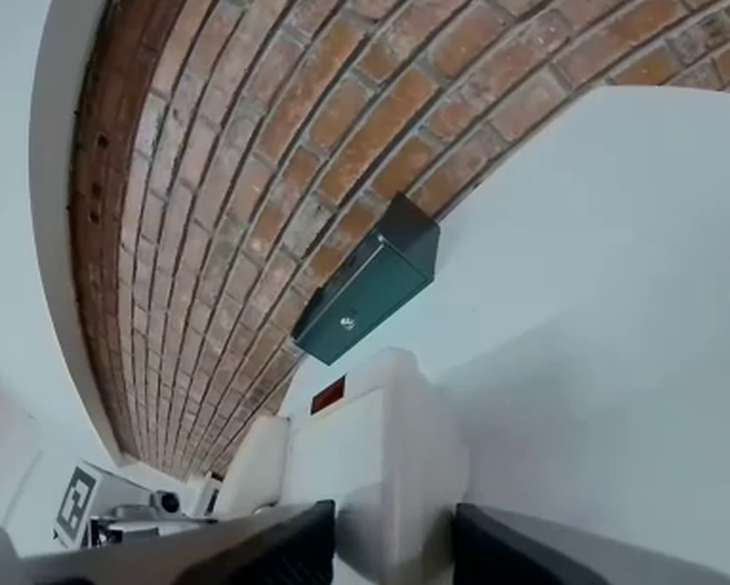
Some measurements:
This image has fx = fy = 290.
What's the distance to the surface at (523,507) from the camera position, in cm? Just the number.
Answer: 9.5
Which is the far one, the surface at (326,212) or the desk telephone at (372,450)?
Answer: surface at (326,212)
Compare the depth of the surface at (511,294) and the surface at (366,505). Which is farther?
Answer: surface at (511,294)
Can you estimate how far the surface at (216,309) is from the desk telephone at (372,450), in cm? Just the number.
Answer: 67.4
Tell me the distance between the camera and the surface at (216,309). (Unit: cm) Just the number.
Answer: 66.3
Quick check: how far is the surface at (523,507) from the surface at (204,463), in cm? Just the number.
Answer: 189.1
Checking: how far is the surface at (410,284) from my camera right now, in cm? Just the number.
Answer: 32.8
